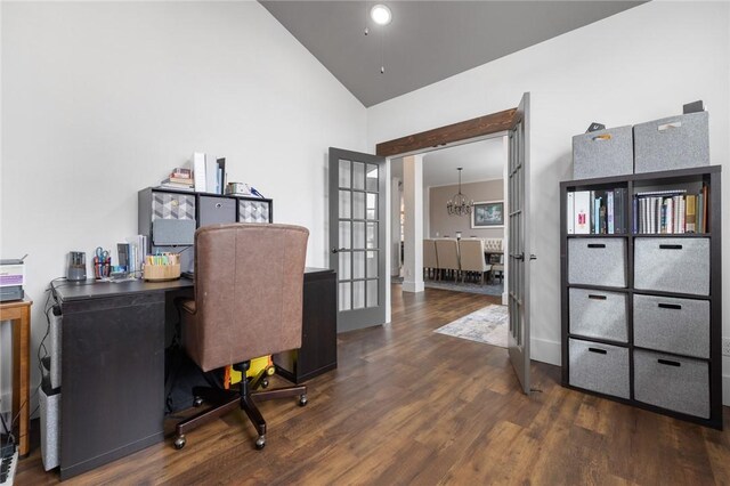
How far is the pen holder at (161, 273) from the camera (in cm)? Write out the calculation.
Endpoints: (142, 273), (181, 273)
Physical size ≈ 22.1 cm
Size in the image = 181 − 142 = 39 px
Focal length ≈ 320 px
Depth = focal length × physical size / size in the image = 320 × 22.1 / 39 = 181.3 cm
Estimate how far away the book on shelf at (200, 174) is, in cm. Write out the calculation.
Endpoints: (199, 152), (200, 192)
Physical size ≈ 28.9 cm
Size in the image = √((200 − 199)² + (192 − 152)²) = 40 px
Depth = focal length × physical size / size in the image = 320 × 28.9 / 40 = 231.2 cm
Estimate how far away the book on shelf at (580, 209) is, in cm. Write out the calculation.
Endpoints: (579, 190), (578, 234)
Physical size ≈ 28.8 cm
Size in the image = √((579 − 578)² + (234 − 190)²) = 44 px
Depth = focal length × physical size / size in the image = 320 × 28.8 / 44 = 209.5 cm
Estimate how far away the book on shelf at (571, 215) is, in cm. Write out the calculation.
Endpoints: (570, 192), (570, 234)
Physical size ≈ 28.7 cm
Size in the image = 234 − 192 = 42 px
Depth = focal length × physical size / size in the image = 320 × 28.7 / 42 = 218.7 cm
